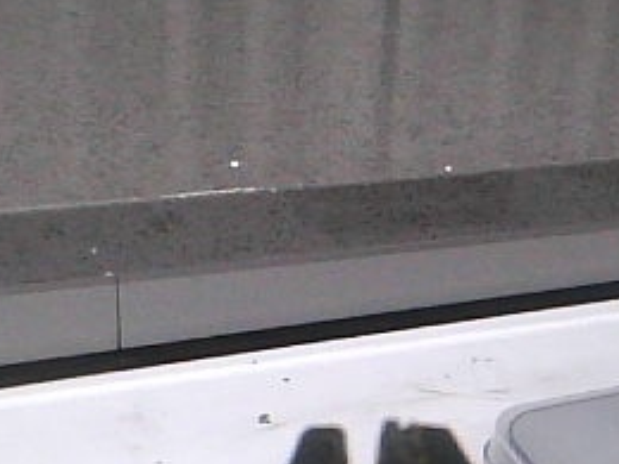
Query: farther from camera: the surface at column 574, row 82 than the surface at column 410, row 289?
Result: yes
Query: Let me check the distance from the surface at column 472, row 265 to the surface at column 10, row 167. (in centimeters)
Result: 25 cm
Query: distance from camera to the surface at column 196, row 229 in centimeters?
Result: 57 cm
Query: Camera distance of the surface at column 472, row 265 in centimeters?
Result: 64 cm
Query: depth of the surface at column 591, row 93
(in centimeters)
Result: 72 cm
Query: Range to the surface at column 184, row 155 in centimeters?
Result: 60 cm
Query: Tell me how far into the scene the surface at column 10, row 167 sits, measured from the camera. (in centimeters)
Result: 58 cm
